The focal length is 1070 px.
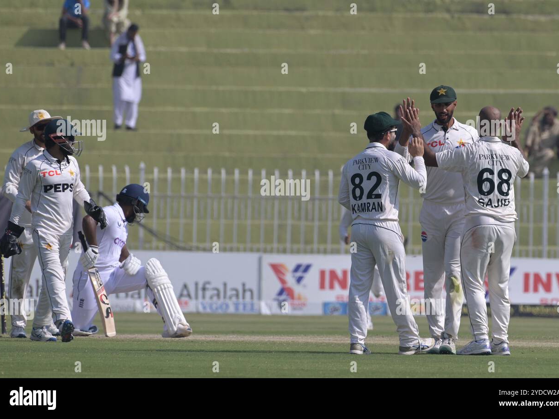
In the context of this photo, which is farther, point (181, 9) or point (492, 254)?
point (181, 9)

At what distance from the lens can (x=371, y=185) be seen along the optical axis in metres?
9.65

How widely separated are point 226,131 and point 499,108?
6628 mm

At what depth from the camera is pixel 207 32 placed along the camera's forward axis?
27479 mm

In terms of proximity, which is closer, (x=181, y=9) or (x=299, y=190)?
(x=299, y=190)

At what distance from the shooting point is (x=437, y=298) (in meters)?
10.3

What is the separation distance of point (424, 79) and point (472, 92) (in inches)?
49.2

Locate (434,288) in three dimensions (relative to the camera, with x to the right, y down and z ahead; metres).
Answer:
(1.50, 0.77, 10.30)

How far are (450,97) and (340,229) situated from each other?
5.75 m

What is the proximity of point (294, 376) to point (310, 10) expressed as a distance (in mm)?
21751

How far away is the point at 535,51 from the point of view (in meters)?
27.5

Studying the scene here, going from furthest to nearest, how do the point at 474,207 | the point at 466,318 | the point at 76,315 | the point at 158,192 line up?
the point at 158,192, the point at 466,318, the point at 76,315, the point at 474,207

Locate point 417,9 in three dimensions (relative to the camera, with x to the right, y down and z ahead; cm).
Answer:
(370, -537, 2862)

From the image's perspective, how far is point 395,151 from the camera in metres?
10.1

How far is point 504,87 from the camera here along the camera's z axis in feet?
86.1

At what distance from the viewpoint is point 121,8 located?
2624cm

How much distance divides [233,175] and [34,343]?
42.8 ft

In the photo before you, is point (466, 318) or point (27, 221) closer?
point (27, 221)

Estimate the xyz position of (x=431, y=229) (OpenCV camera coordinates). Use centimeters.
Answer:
(147, 19, 1028)

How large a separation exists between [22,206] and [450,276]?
14.3 ft

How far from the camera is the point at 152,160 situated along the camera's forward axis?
23641 millimetres

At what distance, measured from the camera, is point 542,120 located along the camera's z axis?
23469 millimetres
